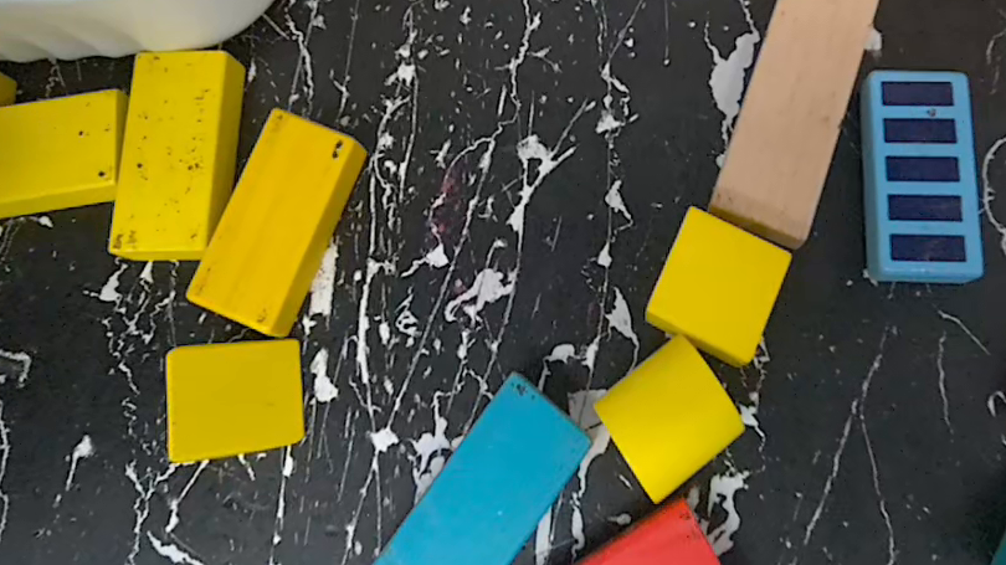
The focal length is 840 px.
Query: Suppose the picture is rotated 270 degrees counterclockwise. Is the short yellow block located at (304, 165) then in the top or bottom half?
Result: top
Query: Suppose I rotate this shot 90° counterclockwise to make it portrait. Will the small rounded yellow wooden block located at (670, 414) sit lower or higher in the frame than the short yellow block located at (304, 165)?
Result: higher
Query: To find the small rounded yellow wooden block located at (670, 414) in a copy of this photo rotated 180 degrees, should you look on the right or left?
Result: left
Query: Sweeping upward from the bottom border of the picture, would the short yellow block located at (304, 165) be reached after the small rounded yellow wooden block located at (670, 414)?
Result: yes
